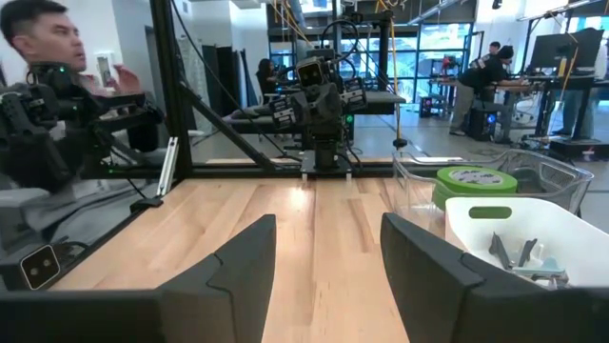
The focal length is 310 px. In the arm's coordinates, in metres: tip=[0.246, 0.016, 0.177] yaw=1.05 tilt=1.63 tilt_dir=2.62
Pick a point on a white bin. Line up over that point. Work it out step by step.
White bin: pixel (572, 242)
Where the gripper would land: below the image
Offset right in the image ≈ 0.310 m
Offset up in the image ≈ 0.224 m
Image right, in the arm's axes = (cos(yaw), sin(yaw)) = (cos(1.05), sin(1.05)) = (0.498, 0.867)
Image up, in the arm's axes = (-sin(yaw), cos(yaw)) = (-0.867, 0.498)
Move = offset right × image right + offset up × image up = 0.310 × (0.498, 0.867) + 0.224 × (-0.867, 0.498) = (-0.040, 0.380) m
Target = tip + move = (0.246, 0.016) + (-0.040, 0.380) = (0.206, 0.396) m
Distance to move = √((-0.040)² + 0.380²) = 0.382 m
Lined up before moving (within 0.02 m)? 0.382 ≥ 0.02, so no
